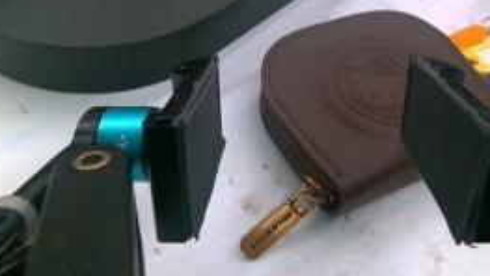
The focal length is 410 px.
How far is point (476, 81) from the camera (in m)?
0.196
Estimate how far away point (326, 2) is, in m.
0.264
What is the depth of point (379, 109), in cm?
17.3
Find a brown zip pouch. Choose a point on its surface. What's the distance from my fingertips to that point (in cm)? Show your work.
Where the fingertips would meet: at (312, 110), depth ≈ 11.4 cm
Brown zip pouch: at (336, 66), depth ≈ 18.7 cm
Forward = object depth - fingertip depth = 18.7 - 11.4 = 7.3 cm
Right of the fingertips ≈ 1.7 cm
Down from the fingertips ≈ -1.6 cm
Total distance = sqrt(forward^2 + right^2 + down^2) = sqrt(7.3^2 + 1.7^2 + (-1.6)^2) = 7.7 cm
